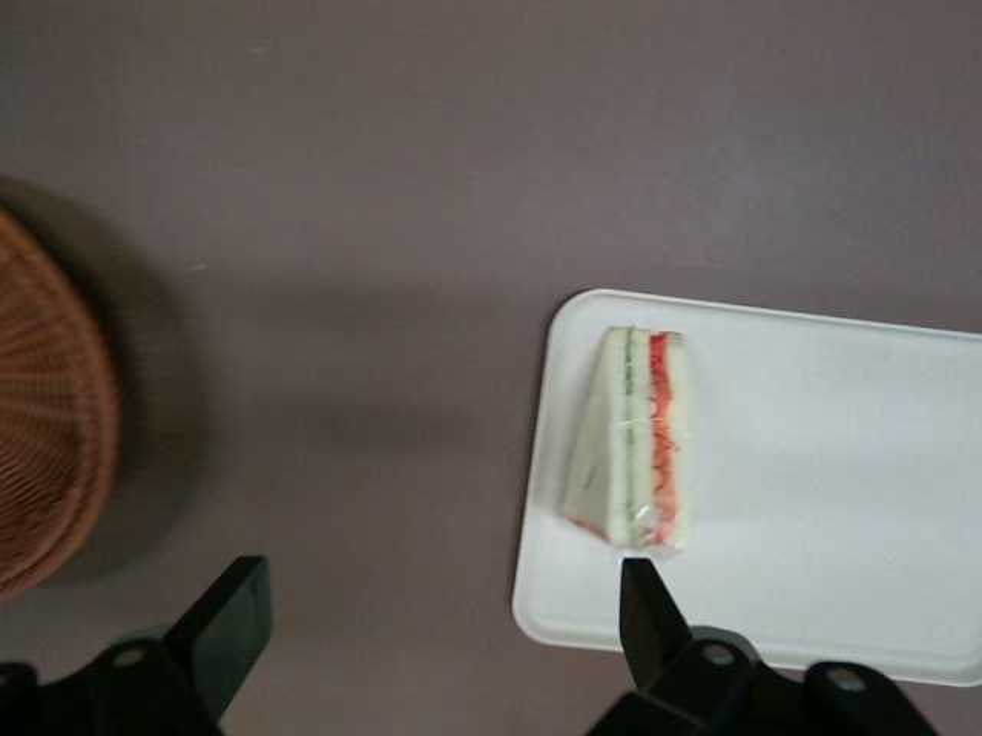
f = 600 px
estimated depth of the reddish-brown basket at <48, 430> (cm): 40.6
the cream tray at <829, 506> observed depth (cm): 42.5
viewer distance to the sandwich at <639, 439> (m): 0.356
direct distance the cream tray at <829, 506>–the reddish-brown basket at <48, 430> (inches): 21.7
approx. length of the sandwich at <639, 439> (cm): 14.2
